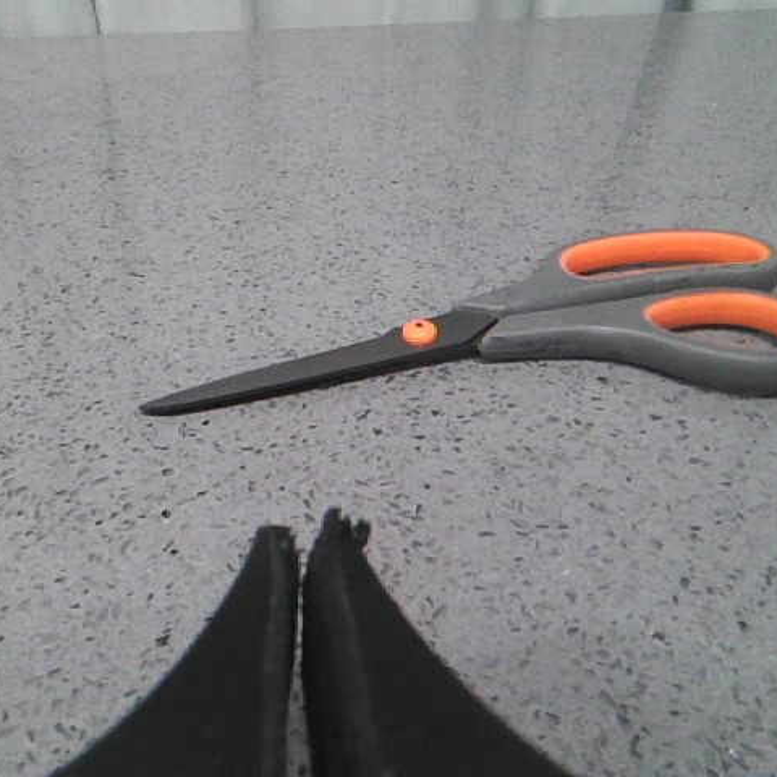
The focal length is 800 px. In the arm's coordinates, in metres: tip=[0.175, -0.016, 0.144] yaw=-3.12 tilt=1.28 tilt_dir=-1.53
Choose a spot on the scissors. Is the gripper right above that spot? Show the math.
Scissors: pixel (546, 322)
Spot straight below the gripper: (304, 723)
Offset right in the image: about 0.070 m
Offset up in the image: about 0.116 m
Image right, in the arm's axes = (cos(yaw), sin(yaw)) = (cos(-3.12), sin(-3.12)) = (-1.000, -0.022)
Image up, in the arm's axes = (-sin(yaw), cos(yaw)) = (0.022, -1.000)
Move = offset right * image right + offset up * image up = 0.070 * (-1.000, -0.022) + 0.116 * (0.022, -1.000) = (-0.067, -0.118) m
Goal = tip + move = (0.175, -0.016) + (-0.067, -0.118) = (0.108, -0.134) m
Distance to move = sqrt((-0.067)^2 + (-0.118)^2) = 0.136 m
Lined up (within 0.02 m)? 0.136 >= 0.02, so no
